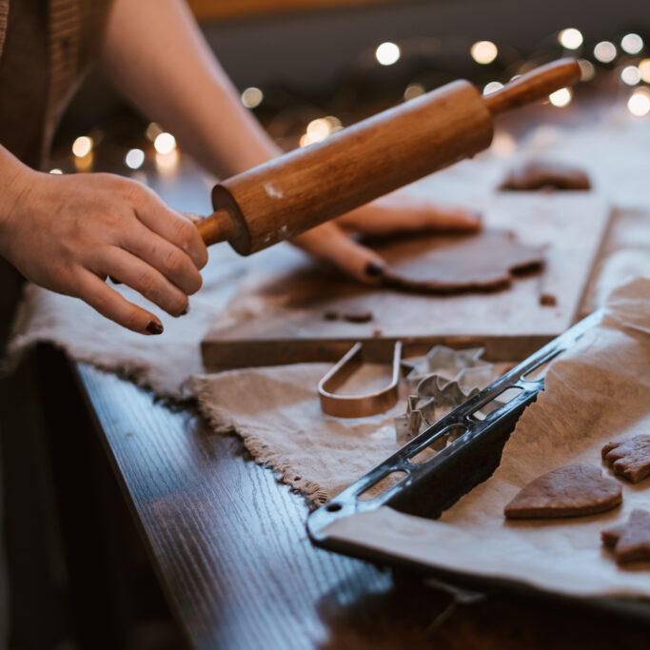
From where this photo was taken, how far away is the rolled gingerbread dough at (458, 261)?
1446 millimeters

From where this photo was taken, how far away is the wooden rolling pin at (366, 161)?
1260 millimeters

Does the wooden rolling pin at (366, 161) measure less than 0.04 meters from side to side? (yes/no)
No

